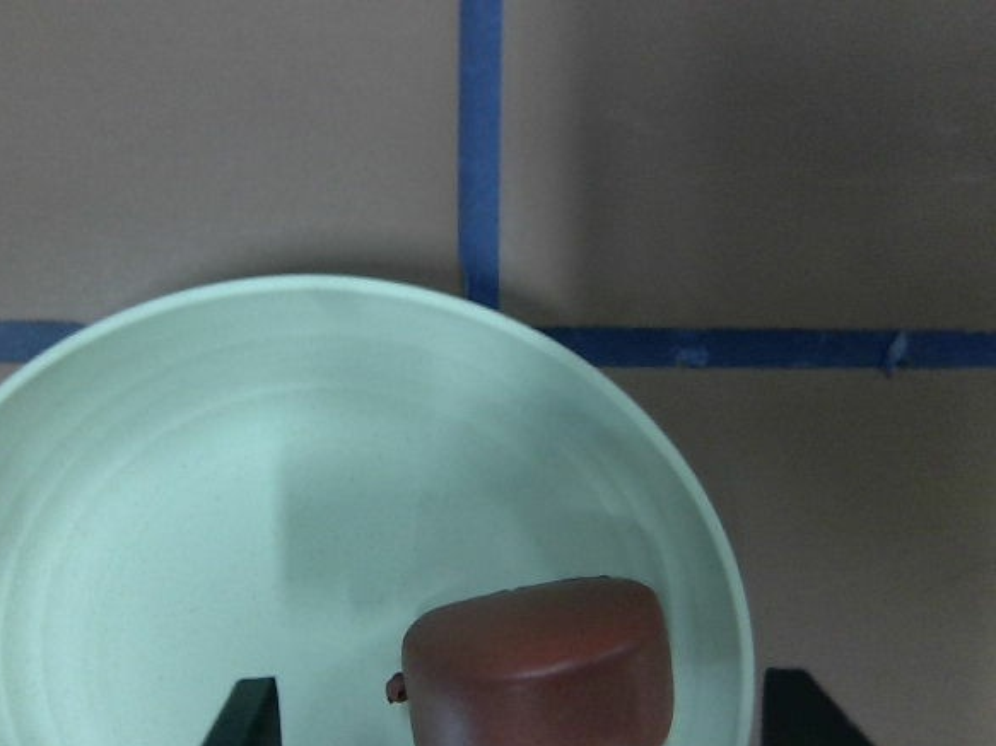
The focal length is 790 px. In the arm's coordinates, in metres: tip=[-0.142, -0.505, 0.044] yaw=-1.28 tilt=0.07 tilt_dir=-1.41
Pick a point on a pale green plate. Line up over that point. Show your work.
Pale green plate: pixel (250, 473)
Going straight down, the gripper lands at: (513, 690)
Error right in the picture ≈ -0.058 m
Error up in the picture ≈ 0.040 m
Picture right, in the arm's axes = (cos(yaw), sin(yaw)) = (cos(-1.28), sin(-1.28)) = (0.287, -0.958)
Picture up, in the arm's axes = (-sin(yaw), cos(yaw)) = (0.958, 0.287)
Move = error right × picture right + error up × picture up = -0.058 × (0.287, -0.958) + 0.040 × (0.958, 0.287) = (0.022, 0.067) m
Goal = tip + move = (-0.142, -0.505) + (0.022, 0.067) = (-0.120, -0.438) m
Distance to move = √(0.022² + 0.067²) = 0.071 m
Already lined up (within 0.02 m)? 0.071 ≥ 0.02, so no
